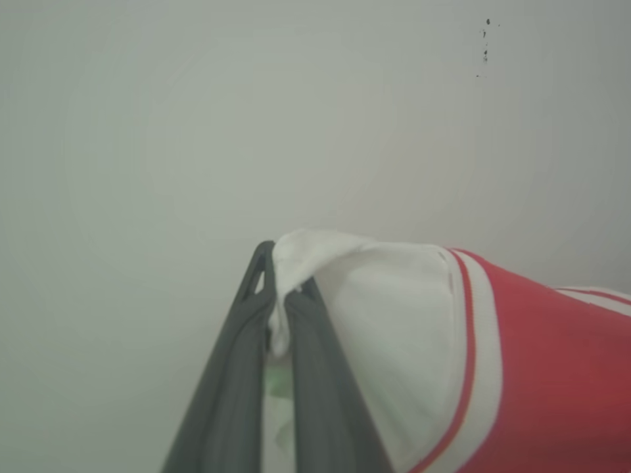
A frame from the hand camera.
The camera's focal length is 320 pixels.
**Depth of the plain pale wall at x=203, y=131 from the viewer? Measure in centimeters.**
Roughly 27.4 cm from the viewpoint.

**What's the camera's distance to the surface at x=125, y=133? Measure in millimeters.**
It's roughly 267 mm from the lens.

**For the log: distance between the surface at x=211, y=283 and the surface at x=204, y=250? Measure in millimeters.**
32 mm or so.

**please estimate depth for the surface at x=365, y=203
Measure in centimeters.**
Depth: 30.7 cm.

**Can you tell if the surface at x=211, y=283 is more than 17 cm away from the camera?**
yes

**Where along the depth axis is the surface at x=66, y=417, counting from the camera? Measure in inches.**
12.0 in from the camera.

